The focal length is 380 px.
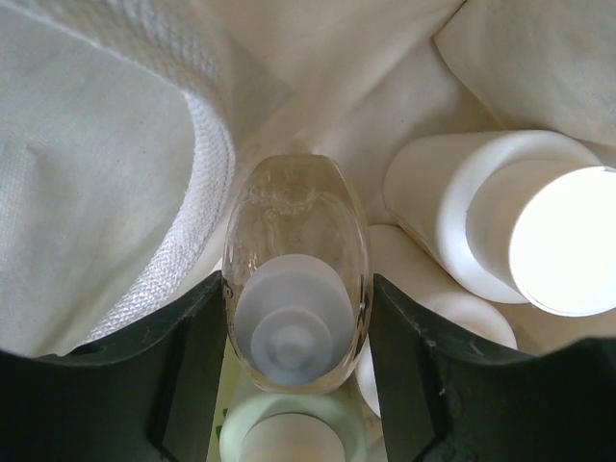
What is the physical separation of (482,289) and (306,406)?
8.8 cm

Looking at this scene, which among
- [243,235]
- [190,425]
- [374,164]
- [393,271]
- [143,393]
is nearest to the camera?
[143,393]

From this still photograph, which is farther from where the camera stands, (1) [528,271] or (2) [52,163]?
(2) [52,163]

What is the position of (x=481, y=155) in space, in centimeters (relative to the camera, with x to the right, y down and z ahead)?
(7.0, -3.1, 14.8)

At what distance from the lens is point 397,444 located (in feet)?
0.317

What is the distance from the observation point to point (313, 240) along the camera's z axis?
0.122 meters

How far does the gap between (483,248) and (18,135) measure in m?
0.301

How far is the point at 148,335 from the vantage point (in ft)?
0.280

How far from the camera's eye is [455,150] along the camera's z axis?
16.9 centimetres

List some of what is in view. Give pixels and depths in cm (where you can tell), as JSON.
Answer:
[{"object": "yellow-green bottle", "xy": [290, 433], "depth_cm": 14.9}, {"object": "clear bottle", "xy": [296, 221]}]

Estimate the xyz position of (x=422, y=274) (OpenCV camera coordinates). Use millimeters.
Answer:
(54, 18, 170)

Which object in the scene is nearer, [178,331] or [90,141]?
[178,331]

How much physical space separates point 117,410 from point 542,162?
14.5 centimetres

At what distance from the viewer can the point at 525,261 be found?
116mm

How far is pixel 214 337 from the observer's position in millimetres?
123

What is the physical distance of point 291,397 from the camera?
164mm

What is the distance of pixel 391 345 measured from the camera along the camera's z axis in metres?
0.102

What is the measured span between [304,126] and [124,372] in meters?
0.210
